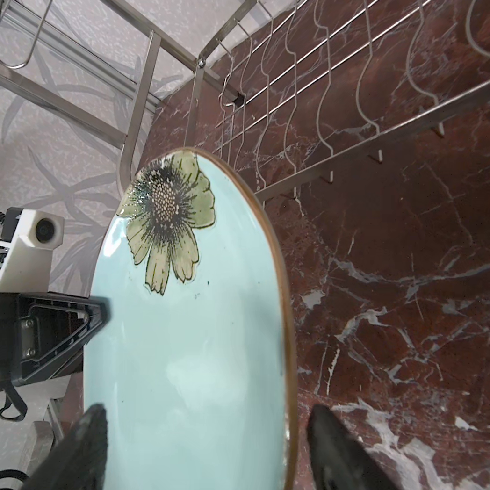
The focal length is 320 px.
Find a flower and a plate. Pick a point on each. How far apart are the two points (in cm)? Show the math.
Flower: pixel (169, 199), depth: about 17.5 cm
Plate: pixel (191, 357), depth: about 15.8 cm
Difference in the image plane: about 7.7 cm
Depth difference = 17.5 - 15.8 = 1.7 cm
Total distance = sqrt(difference in the image plane^2 + depth difference^2) = sqrt(7.7^2 + 1.7^2) = 7.9 cm
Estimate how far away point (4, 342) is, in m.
0.242
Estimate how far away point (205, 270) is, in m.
0.152
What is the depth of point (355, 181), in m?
0.276
